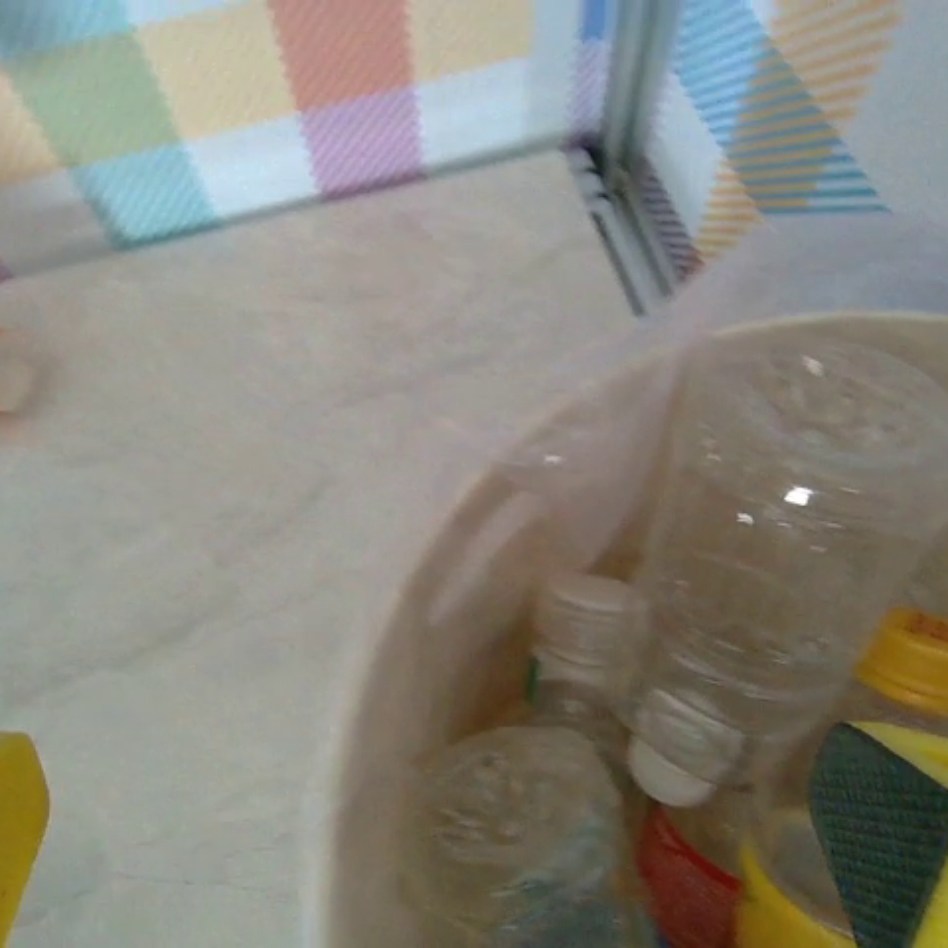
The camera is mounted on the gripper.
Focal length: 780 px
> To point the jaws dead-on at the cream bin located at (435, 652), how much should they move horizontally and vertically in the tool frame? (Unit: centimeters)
right 0.4, down 6.8
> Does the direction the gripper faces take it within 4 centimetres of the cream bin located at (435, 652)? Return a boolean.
false
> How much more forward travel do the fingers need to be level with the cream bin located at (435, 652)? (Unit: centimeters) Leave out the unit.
10.6
